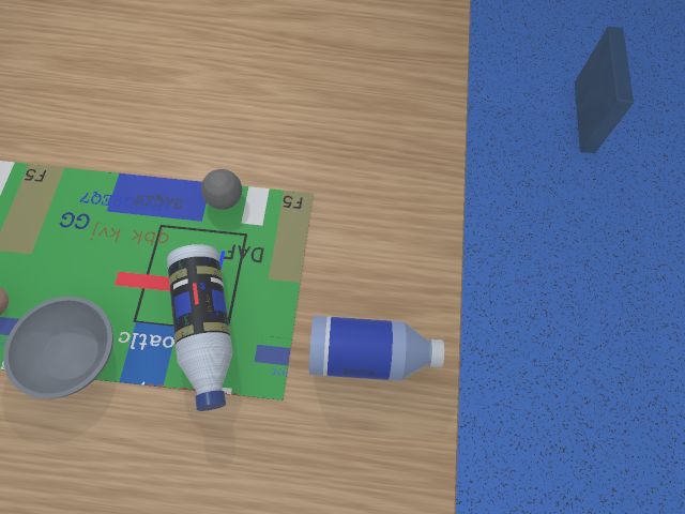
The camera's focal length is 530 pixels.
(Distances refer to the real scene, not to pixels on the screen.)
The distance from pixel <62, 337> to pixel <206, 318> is 180 millimeters.
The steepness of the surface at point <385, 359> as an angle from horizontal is 33°.
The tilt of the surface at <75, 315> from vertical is 43°.
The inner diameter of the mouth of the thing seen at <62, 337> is 102 millimeters.
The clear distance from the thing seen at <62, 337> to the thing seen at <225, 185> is 174 millimeters.
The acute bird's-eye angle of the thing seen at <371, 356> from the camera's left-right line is 3°.
